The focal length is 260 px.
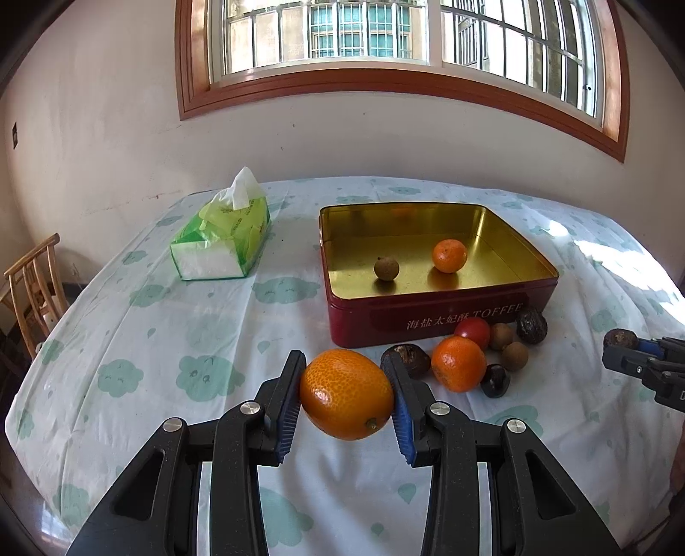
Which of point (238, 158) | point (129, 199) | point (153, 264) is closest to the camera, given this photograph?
point (153, 264)

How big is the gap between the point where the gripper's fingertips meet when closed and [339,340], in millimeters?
78

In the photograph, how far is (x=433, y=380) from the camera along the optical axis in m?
0.18

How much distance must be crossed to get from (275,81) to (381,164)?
0.38 metres

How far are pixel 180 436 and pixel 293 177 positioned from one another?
0.75 m

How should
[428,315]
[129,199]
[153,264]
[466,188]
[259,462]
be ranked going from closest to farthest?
[259,462] → [428,315] → [153,264] → [466,188] → [129,199]

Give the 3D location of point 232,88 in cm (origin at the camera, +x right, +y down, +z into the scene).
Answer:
(-30.8, -55.8, 52.0)

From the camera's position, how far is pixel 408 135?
596mm

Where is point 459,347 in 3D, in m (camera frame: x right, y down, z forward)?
(0.076, 0.039, 0.160)

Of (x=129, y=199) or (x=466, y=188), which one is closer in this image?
(x=466, y=188)

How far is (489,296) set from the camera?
193mm

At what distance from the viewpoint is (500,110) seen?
0.50 metres

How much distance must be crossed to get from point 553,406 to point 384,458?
0.478ft

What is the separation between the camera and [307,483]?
12.7 centimetres

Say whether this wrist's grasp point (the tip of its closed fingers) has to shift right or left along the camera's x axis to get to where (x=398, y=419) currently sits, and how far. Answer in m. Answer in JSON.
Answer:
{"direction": "right", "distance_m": 0.020}

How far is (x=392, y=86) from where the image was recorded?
0.51m

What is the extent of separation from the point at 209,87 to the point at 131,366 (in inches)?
33.71

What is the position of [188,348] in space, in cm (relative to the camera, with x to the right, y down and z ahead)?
(-14.3, 5.4, 20.7)

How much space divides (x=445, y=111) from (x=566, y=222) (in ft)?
1.35

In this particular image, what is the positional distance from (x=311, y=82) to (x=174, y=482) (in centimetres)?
75.1

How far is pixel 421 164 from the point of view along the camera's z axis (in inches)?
25.35

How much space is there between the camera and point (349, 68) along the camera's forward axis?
0.49 m

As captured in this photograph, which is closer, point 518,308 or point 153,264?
point 518,308

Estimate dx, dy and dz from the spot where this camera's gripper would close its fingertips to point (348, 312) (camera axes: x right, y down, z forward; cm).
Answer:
(0.3, -1.9, 5.5)

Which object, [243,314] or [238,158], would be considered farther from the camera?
[238,158]

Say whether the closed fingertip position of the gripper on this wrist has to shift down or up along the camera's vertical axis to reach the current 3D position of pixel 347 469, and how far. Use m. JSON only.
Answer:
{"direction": "down", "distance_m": 0.075}

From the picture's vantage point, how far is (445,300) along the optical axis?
189 mm
